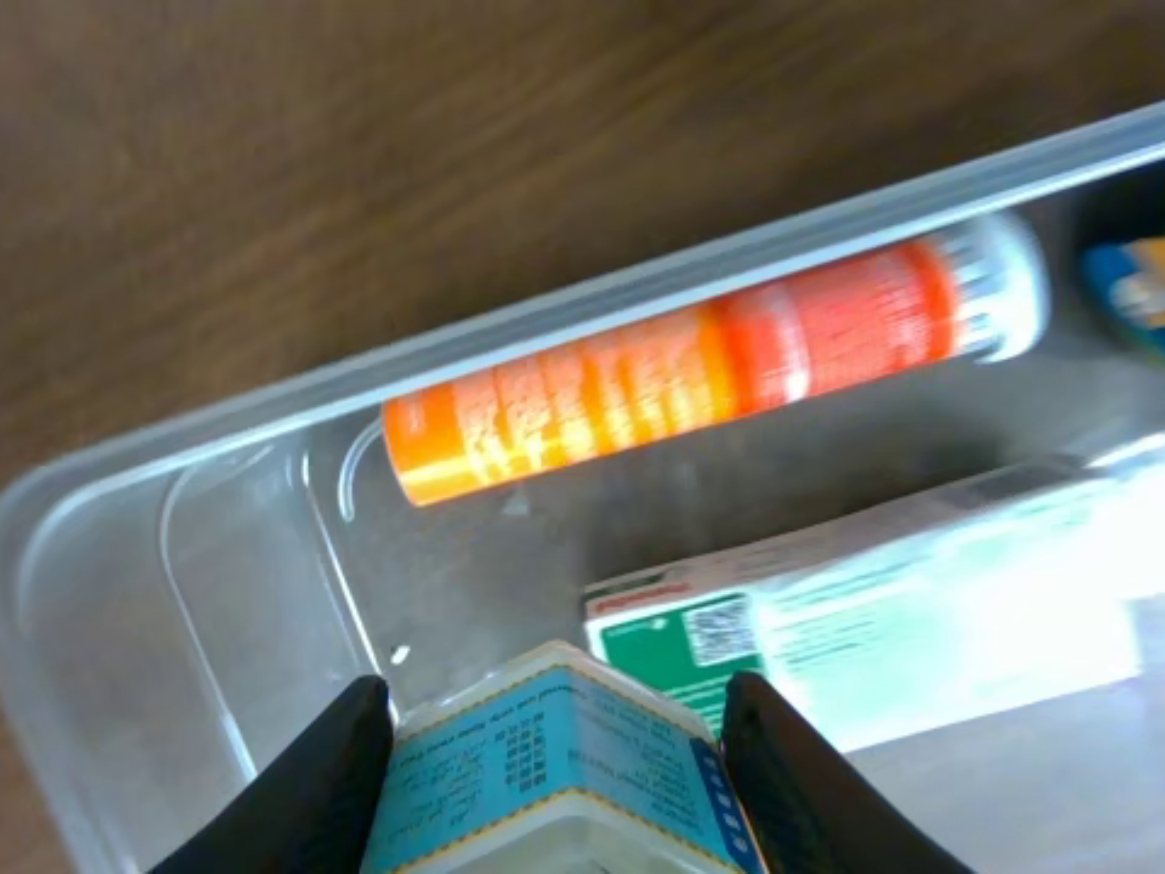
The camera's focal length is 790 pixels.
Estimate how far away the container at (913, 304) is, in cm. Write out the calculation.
Physical size ≈ 13.7 cm
Edges: (393, 468), (1041, 273)
Apparent size = √((1041 − 393)² + (468 − 273)²) = 677 px
Distance = focal length × physical size / apparent size = 790 × 13.7 / 677 = 16.0 cm
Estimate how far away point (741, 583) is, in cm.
17.5
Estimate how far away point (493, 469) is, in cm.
16.7
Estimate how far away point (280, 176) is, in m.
0.189
